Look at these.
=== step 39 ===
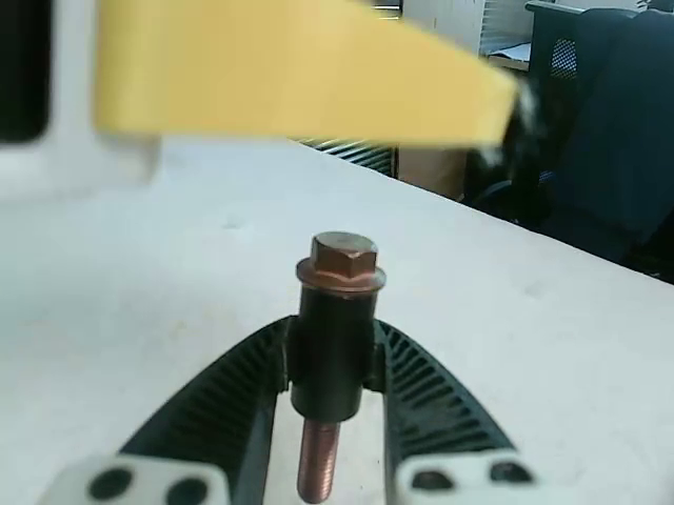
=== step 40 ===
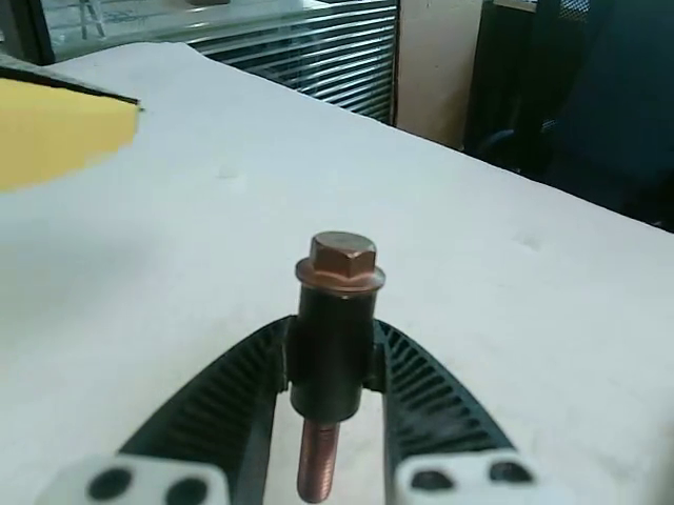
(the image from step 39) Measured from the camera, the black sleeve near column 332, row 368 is twelve centimetres away.
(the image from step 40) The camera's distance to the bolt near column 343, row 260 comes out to eleven centimetres.
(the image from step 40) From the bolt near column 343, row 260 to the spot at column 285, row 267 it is twenty-one centimetres.
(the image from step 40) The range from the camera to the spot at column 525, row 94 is fifty-nine centimetres.
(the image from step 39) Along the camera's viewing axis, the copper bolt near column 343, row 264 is twelve centimetres out.
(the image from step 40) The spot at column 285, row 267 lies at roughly thirty-two centimetres from the camera.
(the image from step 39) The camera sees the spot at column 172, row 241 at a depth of forty centimetres.
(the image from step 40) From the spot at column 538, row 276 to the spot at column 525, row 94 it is thirty-four centimetres.
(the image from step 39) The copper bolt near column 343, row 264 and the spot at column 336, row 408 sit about four centimetres from each other.
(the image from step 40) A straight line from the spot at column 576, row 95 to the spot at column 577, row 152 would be five centimetres long.
